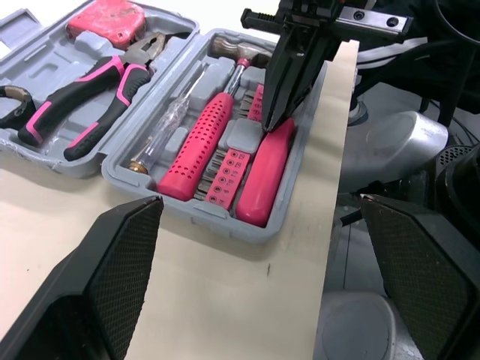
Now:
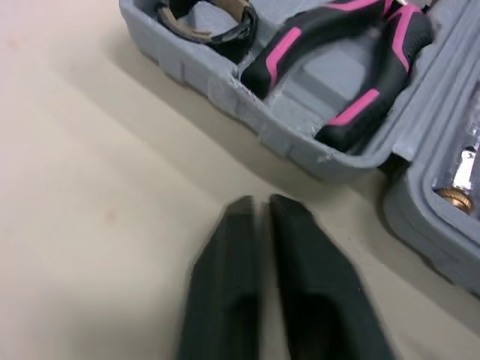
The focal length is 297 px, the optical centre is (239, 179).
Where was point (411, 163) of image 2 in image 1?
[107, 155]
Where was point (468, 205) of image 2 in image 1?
[144, 168]
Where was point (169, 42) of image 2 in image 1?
out of view
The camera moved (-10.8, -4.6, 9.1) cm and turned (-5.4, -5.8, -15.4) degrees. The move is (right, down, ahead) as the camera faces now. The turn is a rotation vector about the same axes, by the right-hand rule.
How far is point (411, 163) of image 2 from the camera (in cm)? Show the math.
In image 1: (107, 155)
Lens distortion: small
Without the rotation = (107, 155) rotated by (5.4, 5.8, 15.4) degrees = (154, 99)
Parallax in x = 154 - 411 = -257 px
Pixels from centre = 154 - 239 = -85 px
Depth = (focal length * move right - pixels from centre * move ahead) / parallax = (297 * (-10.8) - (-85) * 9.1) / (-257) = (-3207.6 - (-773.5)) / (-257) = -2434.1 / (-257) = 9.5 cm
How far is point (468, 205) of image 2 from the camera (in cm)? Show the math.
In image 1: (144, 168)
Lens distortion: small
Without the rotation = (144, 168) rotated by (5.4, 5.8, 15.4) degrees = (185, 120)
Parallax in x = 185 - 468 = -283 px
Pixels from centre = 185 - 239 = -54 px
Depth = (focal length * move right - pixels from centre * move ahead) / parallax = (297 * (-10.8) - (-54) * 9.1) / (-283) = (-3207.6 - (-491.4)) / (-283) = -2716.2 / (-283) = 9.6 cm
